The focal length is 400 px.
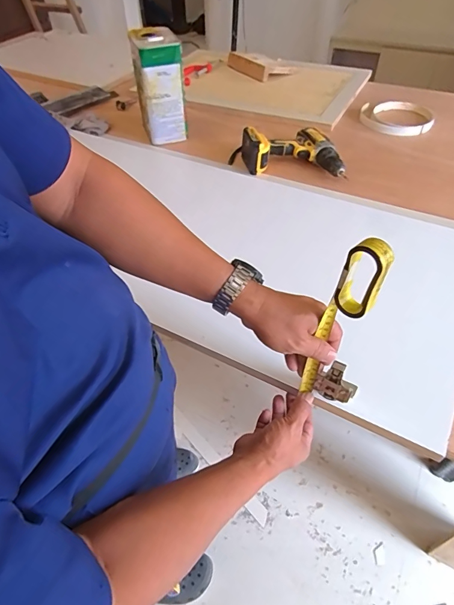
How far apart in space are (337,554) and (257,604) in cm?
25.2

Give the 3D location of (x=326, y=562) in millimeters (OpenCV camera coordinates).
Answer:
(270, 709, 1065)

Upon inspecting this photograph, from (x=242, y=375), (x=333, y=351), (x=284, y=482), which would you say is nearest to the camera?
(x=333, y=351)

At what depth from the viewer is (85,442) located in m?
0.301

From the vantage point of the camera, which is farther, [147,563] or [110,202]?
[110,202]

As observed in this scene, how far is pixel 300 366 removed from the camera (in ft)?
1.645

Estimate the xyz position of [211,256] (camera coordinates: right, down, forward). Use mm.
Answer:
(-17, -49, 427)

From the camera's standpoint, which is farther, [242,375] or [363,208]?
[242,375]

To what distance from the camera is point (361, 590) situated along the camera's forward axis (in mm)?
1021

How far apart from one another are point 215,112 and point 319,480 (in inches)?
46.15

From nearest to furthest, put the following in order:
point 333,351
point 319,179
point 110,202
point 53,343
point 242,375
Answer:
point 53,343
point 110,202
point 333,351
point 319,179
point 242,375

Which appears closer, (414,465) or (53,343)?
(53,343)

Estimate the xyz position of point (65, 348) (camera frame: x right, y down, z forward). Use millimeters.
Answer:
(-118, 34, 284)

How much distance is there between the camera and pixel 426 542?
109.5 cm

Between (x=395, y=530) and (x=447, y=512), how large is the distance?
0.541ft

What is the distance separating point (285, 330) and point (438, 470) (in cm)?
108.4

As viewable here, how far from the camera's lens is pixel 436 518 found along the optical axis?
1137 mm

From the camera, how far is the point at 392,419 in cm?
51.2

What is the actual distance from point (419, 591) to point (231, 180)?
1.152 metres

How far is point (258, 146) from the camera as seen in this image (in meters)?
0.926

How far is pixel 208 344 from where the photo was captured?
0.599m

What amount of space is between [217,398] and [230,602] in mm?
593

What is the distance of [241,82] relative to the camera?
1405mm
